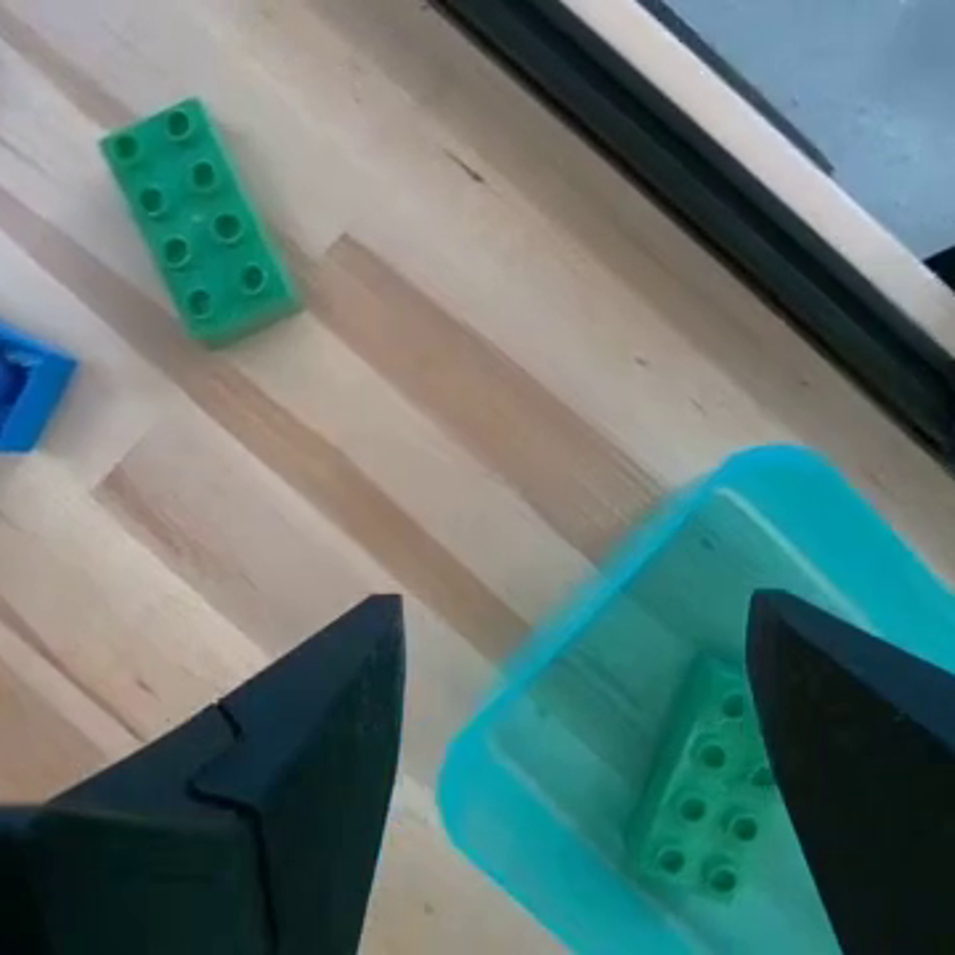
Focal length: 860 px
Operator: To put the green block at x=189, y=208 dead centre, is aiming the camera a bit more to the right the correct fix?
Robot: no
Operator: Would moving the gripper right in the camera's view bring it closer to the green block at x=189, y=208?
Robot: no
